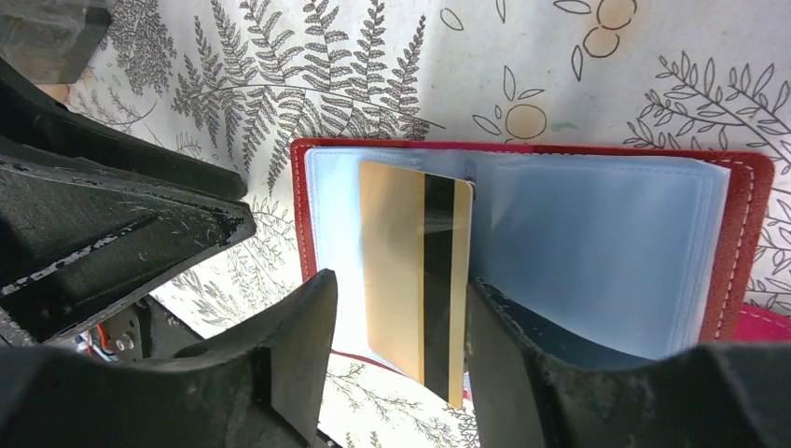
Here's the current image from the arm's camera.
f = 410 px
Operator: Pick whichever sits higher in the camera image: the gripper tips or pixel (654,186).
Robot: Pixel (654,186).
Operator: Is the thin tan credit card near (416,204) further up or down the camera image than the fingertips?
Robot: Up.
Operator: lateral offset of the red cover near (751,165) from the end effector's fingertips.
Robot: Right 9cm.
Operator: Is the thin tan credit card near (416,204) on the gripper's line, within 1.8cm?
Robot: No.
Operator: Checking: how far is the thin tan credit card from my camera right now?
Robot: Roughly 14cm.
